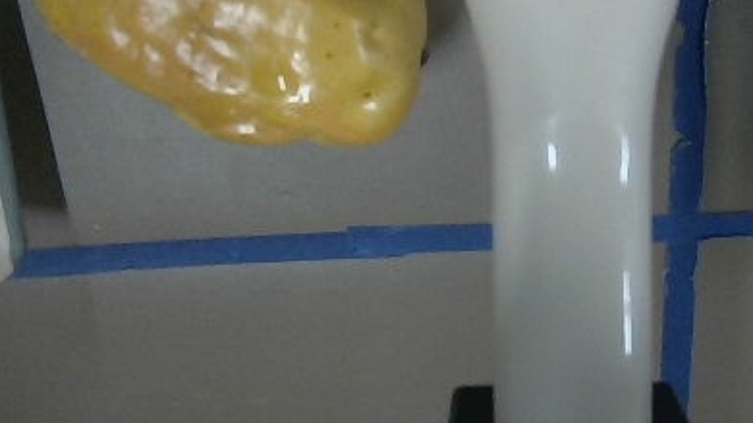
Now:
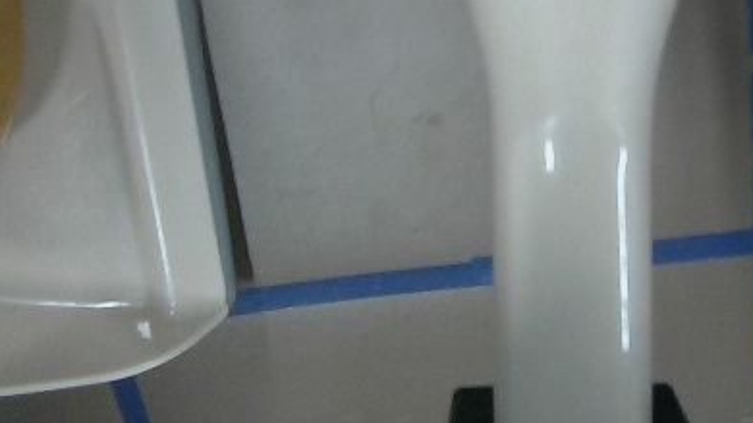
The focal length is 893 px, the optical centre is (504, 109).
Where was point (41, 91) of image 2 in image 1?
out of view
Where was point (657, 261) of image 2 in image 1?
hidden
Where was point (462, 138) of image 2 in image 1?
hidden
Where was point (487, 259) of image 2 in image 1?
[368, 231]
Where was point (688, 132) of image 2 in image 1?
hidden
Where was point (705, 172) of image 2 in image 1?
hidden
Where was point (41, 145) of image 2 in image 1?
out of view
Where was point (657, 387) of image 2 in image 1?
on the gripper
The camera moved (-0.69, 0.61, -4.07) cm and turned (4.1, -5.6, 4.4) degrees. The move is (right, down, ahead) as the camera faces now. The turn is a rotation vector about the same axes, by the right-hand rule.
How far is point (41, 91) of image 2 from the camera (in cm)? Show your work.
In image 1: out of view, so can't triangulate
Estimated depth ≈ 29.1 cm
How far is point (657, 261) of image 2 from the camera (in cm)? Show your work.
In image 1: hidden, so can't triangulate
Estimated depth ≈ 30.7 cm
